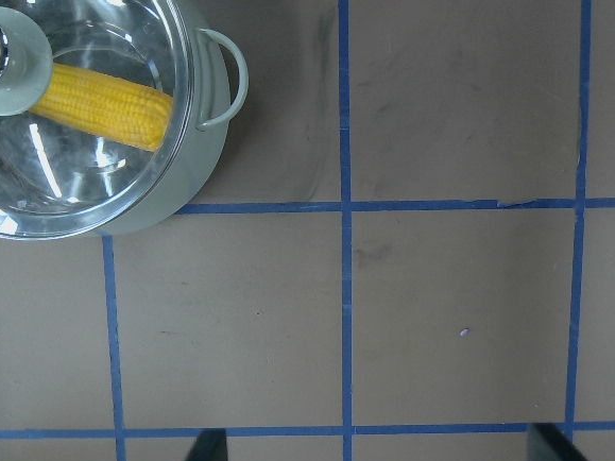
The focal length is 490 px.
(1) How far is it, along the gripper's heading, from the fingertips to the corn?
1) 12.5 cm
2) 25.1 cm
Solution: 2)
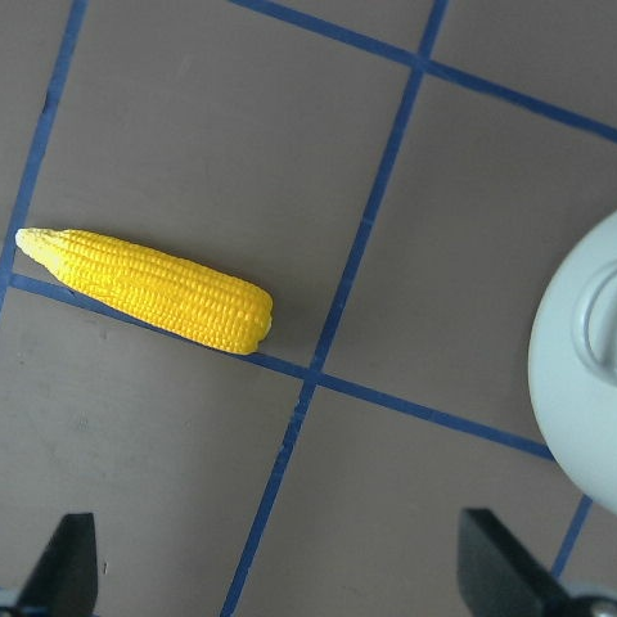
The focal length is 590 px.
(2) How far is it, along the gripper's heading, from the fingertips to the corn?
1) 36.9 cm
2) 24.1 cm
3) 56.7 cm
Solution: 2)
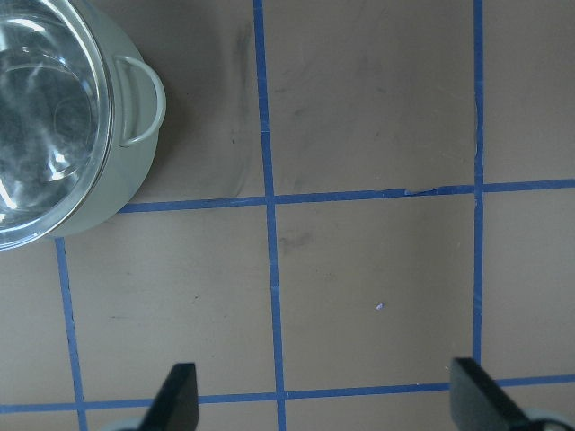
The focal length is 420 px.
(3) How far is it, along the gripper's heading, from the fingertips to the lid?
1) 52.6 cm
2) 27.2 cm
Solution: 2)
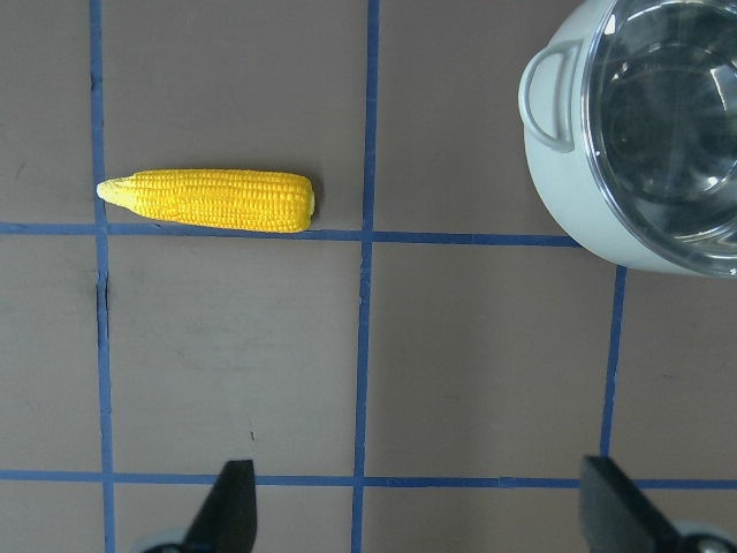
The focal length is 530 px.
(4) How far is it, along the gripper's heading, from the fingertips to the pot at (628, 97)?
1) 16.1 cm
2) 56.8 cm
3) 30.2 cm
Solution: 3)
